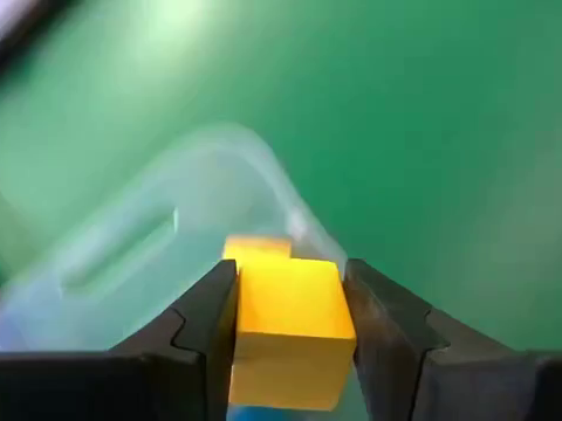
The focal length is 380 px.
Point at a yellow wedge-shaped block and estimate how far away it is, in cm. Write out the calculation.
Location: (294, 328)
Edges: (236, 329), (352, 328)
Apparent size = √((352 − 236)² + (329 − 328)²) = 116 px
True size ≈ 2.7 cm
Distance = focal length × true size / apparent size = 380 × 2.7 / 116 = 8.8 cm
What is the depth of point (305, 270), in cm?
10.0
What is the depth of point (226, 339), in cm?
8.1
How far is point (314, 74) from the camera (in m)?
0.23
